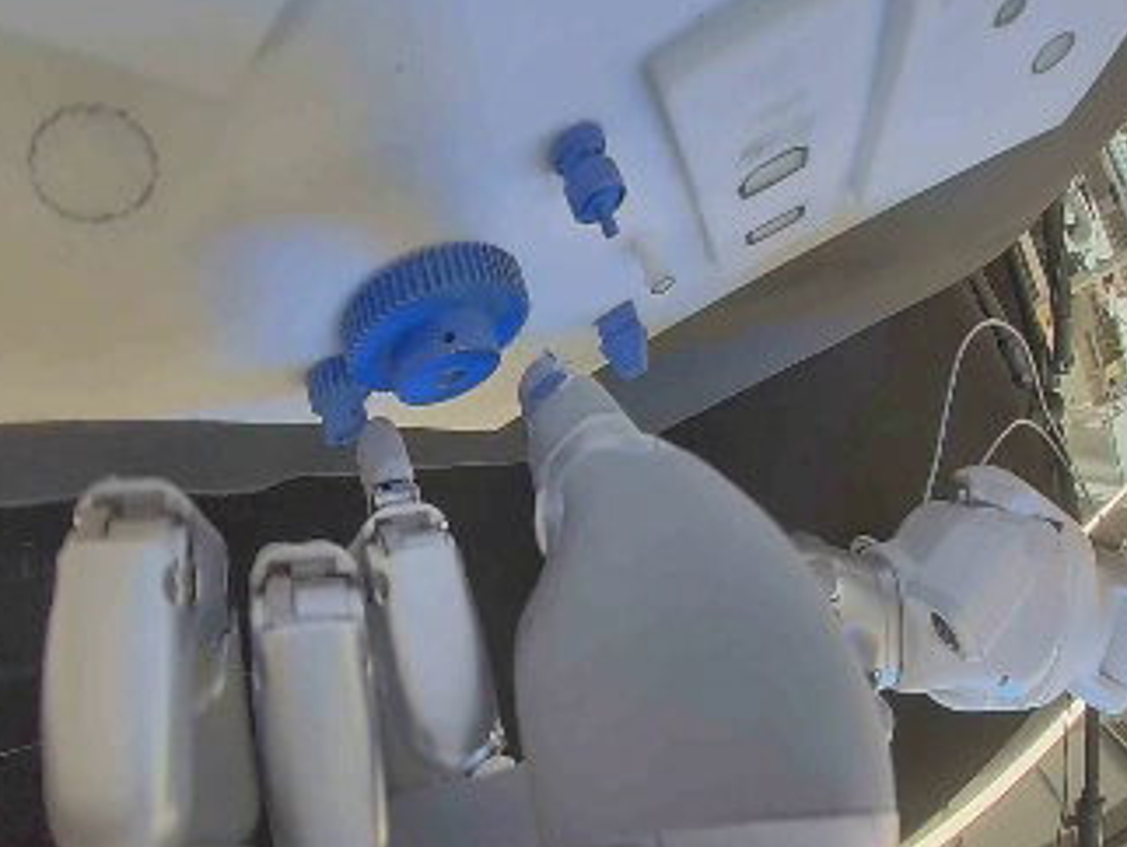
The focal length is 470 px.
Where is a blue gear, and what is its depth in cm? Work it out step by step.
Pixel: (428, 327)
Edge pixels: (343, 356), (526, 295)
Size in pixels = √((526 − 343)² + (356 − 295)²) = 193 px
True size ≈ 5.6 cm
Depth = focal length × true size / size in pixels = 470 × 5.6 / 193 = 13.6 cm
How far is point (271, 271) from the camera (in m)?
0.100
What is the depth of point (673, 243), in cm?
16.2
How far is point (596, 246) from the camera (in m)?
0.149
